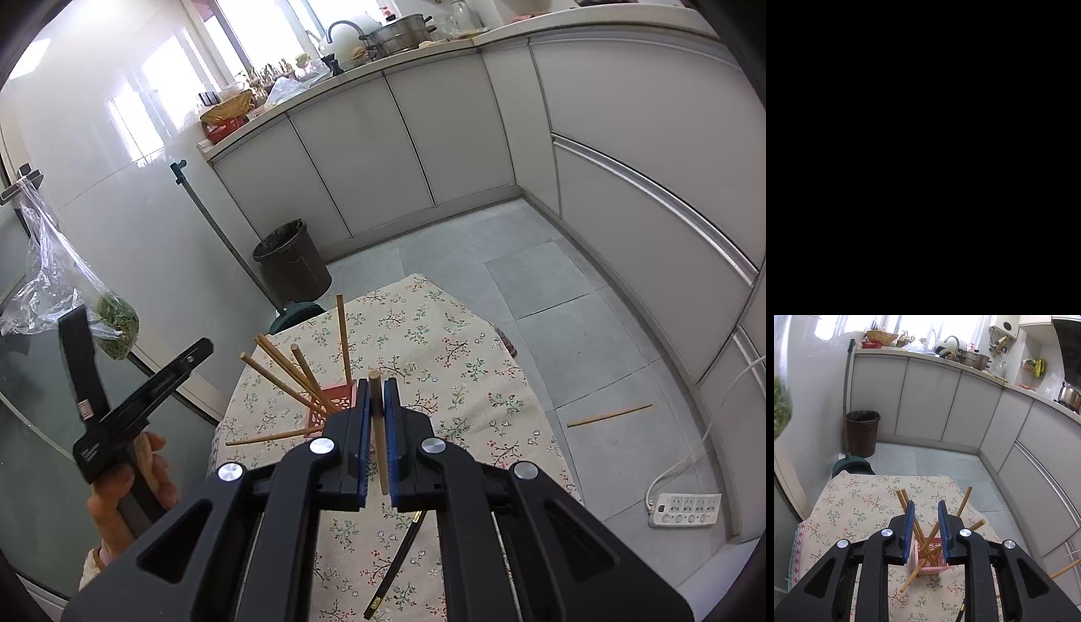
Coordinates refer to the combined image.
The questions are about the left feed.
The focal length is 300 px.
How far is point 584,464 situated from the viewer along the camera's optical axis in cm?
45.1

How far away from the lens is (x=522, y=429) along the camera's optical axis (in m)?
0.343

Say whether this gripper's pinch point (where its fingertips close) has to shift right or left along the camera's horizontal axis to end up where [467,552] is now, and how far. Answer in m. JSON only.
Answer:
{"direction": "right", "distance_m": 0.017}

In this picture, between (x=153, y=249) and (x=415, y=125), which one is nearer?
(x=153, y=249)

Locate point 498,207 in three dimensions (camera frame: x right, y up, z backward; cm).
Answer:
(55.8, 50.7, -122.1)

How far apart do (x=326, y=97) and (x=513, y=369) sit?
1.104 m

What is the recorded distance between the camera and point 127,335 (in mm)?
333

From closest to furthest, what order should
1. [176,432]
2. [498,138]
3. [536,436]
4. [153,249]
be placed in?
[536,436] → [176,432] → [153,249] → [498,138]

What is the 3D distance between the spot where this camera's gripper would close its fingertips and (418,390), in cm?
34.6

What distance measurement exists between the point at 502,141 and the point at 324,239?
0.921 metres

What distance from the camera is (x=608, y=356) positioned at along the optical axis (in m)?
0.579

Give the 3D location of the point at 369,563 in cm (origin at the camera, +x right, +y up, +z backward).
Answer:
(-1.0, -32.7, -28.8)

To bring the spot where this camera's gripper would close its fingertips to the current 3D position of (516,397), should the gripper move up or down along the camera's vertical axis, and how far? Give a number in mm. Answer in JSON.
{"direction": "down", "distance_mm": 78}

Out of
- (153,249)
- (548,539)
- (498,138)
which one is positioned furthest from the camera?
(498,138)

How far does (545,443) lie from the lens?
31.6cm

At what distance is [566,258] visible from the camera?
853mm

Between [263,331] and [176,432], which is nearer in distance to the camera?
[176,432]

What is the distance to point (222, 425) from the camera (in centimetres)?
56.5

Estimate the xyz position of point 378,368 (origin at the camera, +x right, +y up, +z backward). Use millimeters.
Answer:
(1, -90, -508)

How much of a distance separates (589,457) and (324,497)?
25.86 inches

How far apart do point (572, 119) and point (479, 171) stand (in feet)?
2.027

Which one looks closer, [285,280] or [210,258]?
[210,258]

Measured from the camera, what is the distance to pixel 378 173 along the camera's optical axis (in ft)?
3.680

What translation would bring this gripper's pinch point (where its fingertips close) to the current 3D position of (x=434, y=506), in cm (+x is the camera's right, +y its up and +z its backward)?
(1.4, -1.4, 6.3)

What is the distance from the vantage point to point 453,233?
1.205 m

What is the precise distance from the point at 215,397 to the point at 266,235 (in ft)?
2.889

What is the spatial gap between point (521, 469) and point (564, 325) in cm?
79.8
